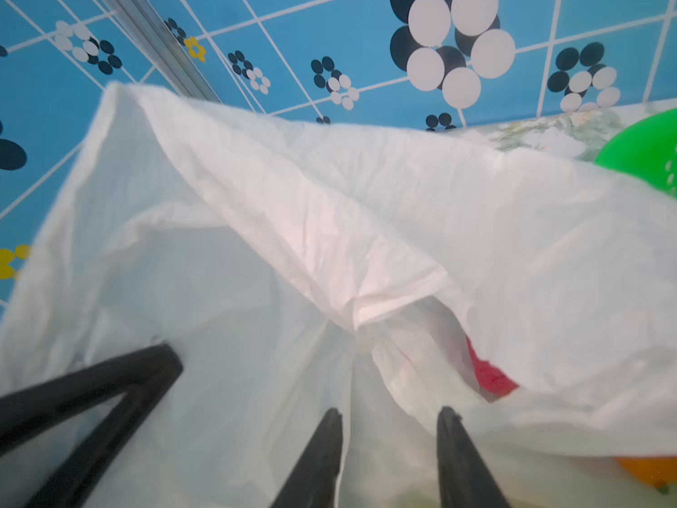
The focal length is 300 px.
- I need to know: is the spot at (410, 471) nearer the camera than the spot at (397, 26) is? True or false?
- True
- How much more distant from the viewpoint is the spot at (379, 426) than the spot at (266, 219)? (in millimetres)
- Depth difference is 134 mm.
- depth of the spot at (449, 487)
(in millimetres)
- 72 mm from the camera.
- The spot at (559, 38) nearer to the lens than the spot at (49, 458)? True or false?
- False
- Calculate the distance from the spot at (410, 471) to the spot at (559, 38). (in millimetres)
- approx 454 mm
